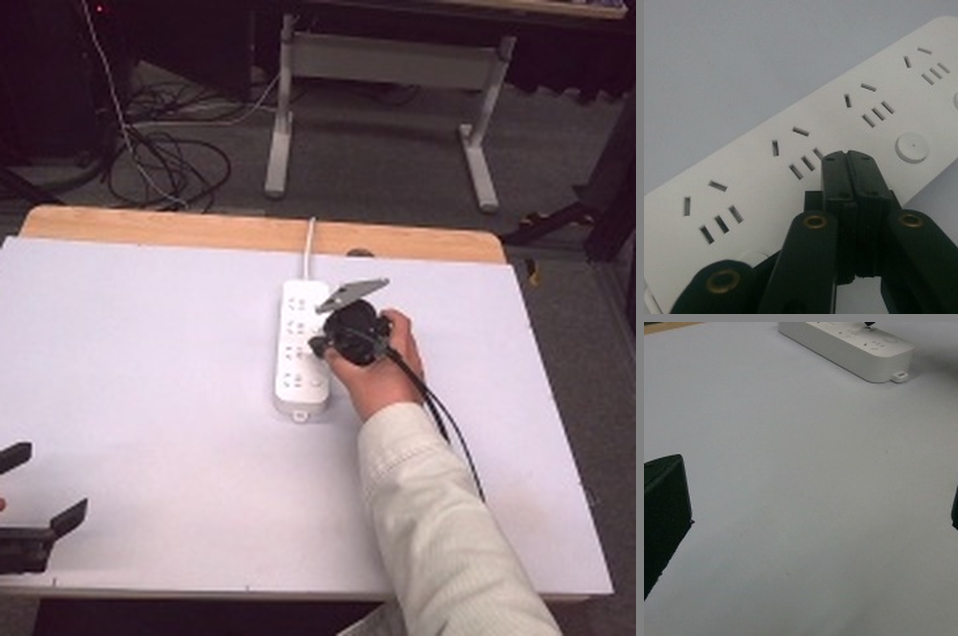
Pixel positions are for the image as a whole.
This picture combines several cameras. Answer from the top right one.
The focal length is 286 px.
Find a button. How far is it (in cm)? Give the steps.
Position in the image: (911, 148)
Edges: (895, 147), (928, 147)
Span in pixels = 928 - 895 = 33 px
Physical span ≈ 1.5 cm
Depth = focal length · physical span / span in pixels = 286 · 1.5 / 33 = 13.0 cm
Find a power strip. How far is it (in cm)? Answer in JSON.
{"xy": [754, 177], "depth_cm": 11.6}
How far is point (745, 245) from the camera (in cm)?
10.5
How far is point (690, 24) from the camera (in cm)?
19.2
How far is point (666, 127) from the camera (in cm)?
15.9
